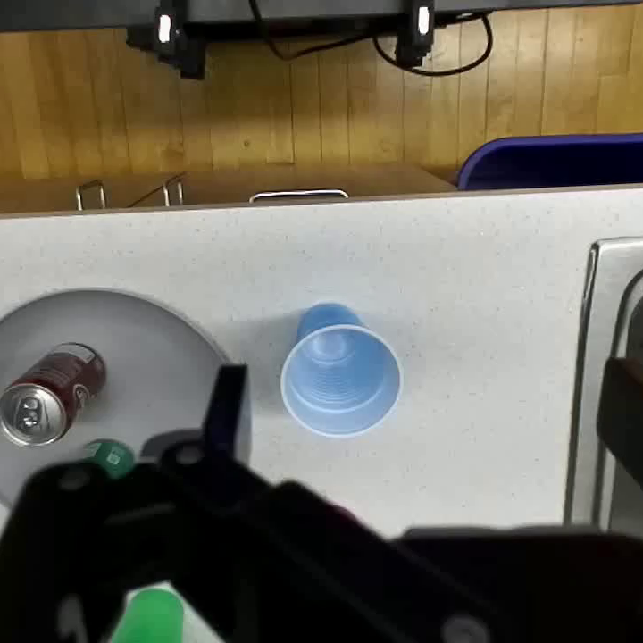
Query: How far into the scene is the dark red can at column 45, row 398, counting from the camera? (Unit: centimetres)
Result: That's 50.0 cm.
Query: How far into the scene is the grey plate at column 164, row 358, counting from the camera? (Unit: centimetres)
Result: That's 60.1 cm.
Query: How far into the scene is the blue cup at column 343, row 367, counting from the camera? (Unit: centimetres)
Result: That's 59.2 cm.
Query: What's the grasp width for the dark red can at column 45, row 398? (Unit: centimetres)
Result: I'd put it at 5.3 cm.
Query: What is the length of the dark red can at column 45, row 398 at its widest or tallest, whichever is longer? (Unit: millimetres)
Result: It's about 109 mm long.
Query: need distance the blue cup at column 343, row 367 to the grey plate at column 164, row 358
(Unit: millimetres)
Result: About 164 mm.
